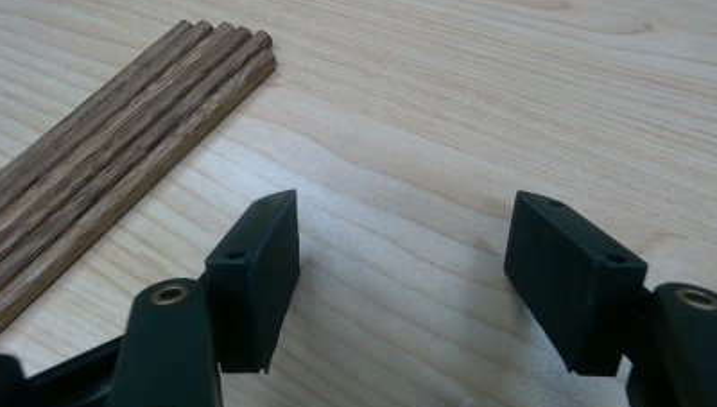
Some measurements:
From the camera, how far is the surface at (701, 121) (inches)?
Approximately 5.2 inches.
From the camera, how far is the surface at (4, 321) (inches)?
Approximately 4.0 inches.
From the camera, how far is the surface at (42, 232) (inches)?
Approximately 4.3 inches.
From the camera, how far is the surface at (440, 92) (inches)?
Approximately 5.5 inches.
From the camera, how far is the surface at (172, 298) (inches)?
Approximately 2.5 inches.
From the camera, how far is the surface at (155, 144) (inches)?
Approximately 5.0 inches.
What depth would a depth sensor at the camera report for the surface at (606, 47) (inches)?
Approximately 5.9 inches.
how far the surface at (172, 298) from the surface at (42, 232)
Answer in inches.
Approximately 2.9 inches.
